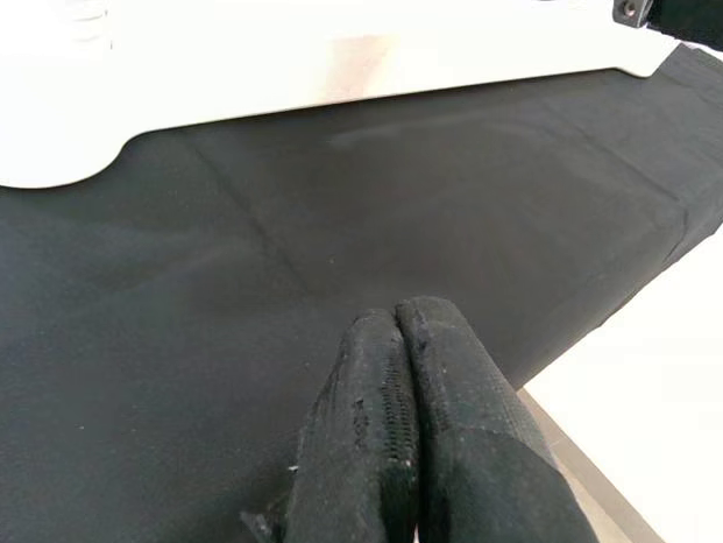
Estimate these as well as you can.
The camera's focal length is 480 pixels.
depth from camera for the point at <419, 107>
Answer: 29.7 cm
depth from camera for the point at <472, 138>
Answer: 29.5 cm
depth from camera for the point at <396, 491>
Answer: 5.1 cm
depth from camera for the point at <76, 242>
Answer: 17.0 cm
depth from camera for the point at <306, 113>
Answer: 25.4 cm
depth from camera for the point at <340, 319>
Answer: 18.6 cm
